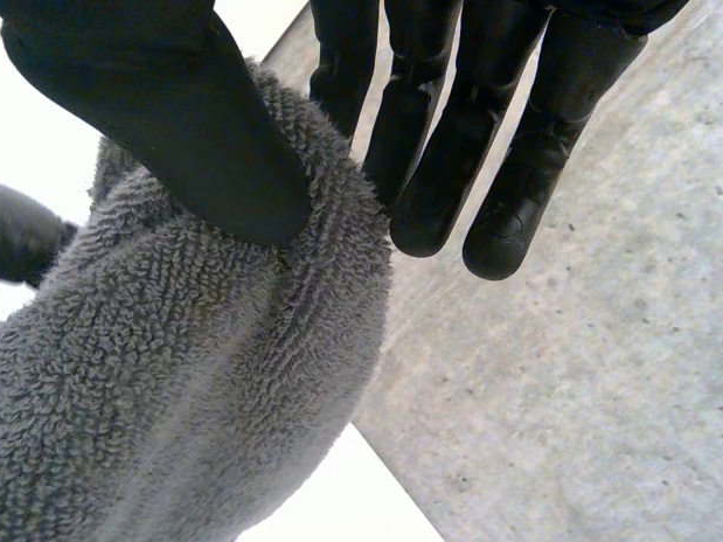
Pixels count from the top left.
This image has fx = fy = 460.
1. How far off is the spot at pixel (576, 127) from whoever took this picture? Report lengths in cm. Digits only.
11.8
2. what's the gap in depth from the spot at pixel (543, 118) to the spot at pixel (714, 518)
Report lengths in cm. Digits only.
39.5
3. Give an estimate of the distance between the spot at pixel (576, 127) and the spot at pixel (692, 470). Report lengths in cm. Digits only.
58.3
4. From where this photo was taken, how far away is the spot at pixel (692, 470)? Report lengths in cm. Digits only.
52.7
